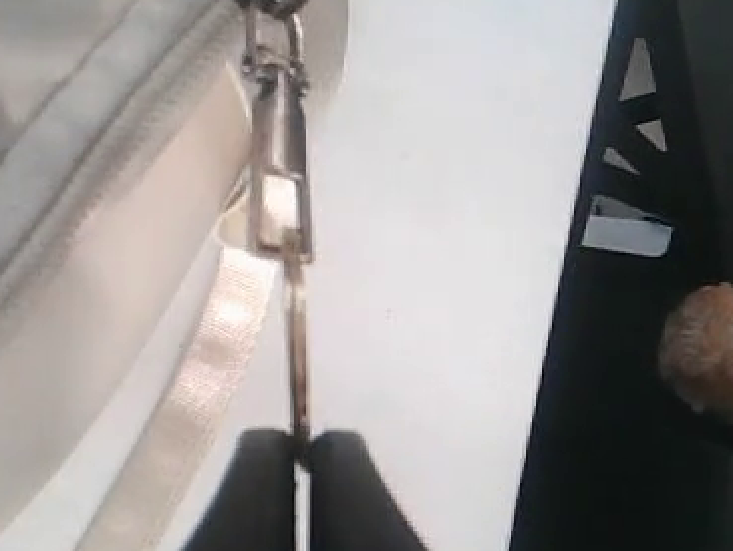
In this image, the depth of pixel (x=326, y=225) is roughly 0.315 m.
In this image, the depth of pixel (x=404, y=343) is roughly 0.324 m.
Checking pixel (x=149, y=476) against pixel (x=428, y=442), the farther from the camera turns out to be pixel (x=428, y=442).
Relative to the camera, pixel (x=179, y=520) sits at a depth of 0.275 m.
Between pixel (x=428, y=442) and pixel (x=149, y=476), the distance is 0.095 m.
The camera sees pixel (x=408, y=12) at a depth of 0.347 m.
